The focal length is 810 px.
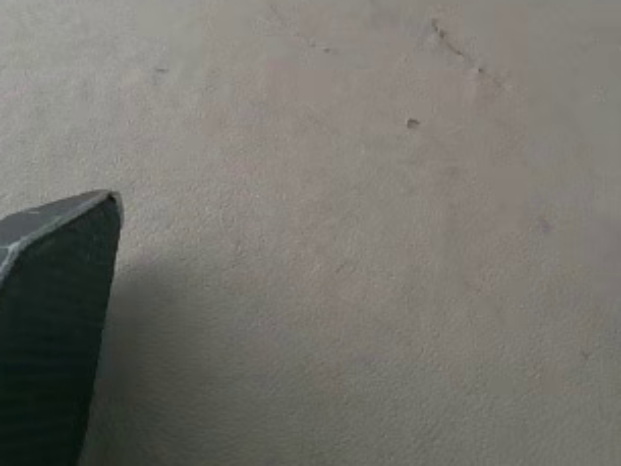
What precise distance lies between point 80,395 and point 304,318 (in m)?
0.030

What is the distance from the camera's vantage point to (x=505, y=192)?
0.119 metres

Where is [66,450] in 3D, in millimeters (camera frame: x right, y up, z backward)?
(-25, -22, -84)

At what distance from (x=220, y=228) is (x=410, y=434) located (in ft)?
0.124

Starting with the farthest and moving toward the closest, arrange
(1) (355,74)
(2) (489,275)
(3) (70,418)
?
(1) (355,74) > (2) (489,275) > (3) (70,418)

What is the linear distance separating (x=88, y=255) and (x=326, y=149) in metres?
0.044

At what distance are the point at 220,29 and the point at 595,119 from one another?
6.5cm

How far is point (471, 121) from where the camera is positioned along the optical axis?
12.8cm

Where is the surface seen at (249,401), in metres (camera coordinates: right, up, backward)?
(-0.007, -0.020, -0.097)

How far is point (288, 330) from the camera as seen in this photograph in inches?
4.04

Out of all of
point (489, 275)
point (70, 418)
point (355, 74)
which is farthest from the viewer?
point (355, 74)

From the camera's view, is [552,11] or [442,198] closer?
[442,198]

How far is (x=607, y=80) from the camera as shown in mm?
137

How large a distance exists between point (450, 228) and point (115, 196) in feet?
0.153

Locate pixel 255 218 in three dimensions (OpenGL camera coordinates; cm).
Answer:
(-0.8, 0.2, -11.3)

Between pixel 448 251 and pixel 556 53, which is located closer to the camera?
pixel 448 251

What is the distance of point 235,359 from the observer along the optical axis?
0.100 m

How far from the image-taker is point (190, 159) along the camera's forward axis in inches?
4.67

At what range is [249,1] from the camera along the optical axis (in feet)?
0.470

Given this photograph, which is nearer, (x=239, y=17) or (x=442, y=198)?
(x=442, y=198)

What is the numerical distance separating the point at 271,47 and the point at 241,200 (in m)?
0.034

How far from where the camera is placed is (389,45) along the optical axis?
0.453ft

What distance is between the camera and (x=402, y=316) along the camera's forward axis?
0.344ft
